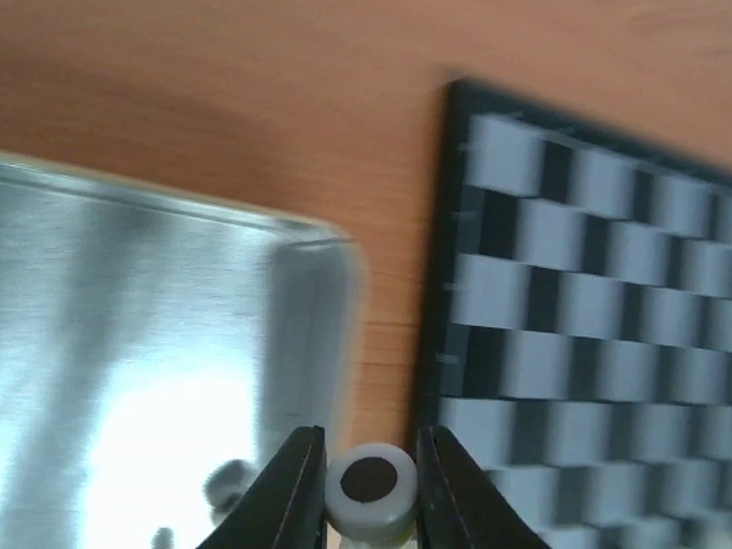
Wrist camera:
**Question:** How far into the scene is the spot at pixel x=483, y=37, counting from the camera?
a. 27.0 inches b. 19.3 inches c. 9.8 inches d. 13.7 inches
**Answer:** c.

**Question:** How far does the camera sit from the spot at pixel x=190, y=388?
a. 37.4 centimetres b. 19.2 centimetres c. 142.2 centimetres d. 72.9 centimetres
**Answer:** b.

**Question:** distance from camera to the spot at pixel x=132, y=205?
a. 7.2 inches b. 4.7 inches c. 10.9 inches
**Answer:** a.

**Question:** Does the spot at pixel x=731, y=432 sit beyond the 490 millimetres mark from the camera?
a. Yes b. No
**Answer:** b.

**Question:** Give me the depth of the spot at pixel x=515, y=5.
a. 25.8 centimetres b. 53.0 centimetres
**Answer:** a.

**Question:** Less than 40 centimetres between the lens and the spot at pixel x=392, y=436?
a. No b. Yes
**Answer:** b.

